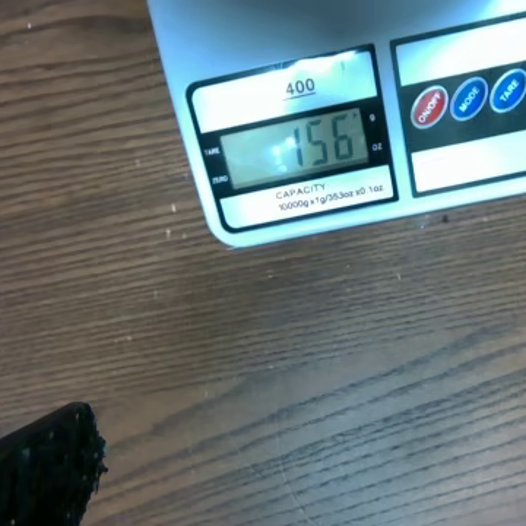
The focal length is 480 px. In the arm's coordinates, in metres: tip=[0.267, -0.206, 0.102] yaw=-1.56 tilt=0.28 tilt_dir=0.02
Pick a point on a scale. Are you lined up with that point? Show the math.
Scale: pixel (493, 162)
Where the gripper would land: (332, 297)
Offset right in the image ≈ 0.060 m
Offset up in the image ≈ 0.056 m
Image right, in the arm's axes = (cos(yaw), sin(yaw)) = (cos(-1.56), sin(-1.56)) = (0.011, -1.000)
Image up, in the arm's axes = (-sin(yaw), cos(yaw)) = (1.000, 0.011)
Move = offset right × image right + offset up × image up = 0.060 × (0.011, -1.000) + 0.056 × (1.000, 0.011) = (0.057, -0.059) m
Goal = tip + move = (0.267, -0.206) + (0.057, -0.059) = (0.324, -0.265) m
Length of the move = √(0.057² + (-0.059)²) = 0.082 m
Lined up (within 0.02 m)? 0.082 ≥ 0.02, so no
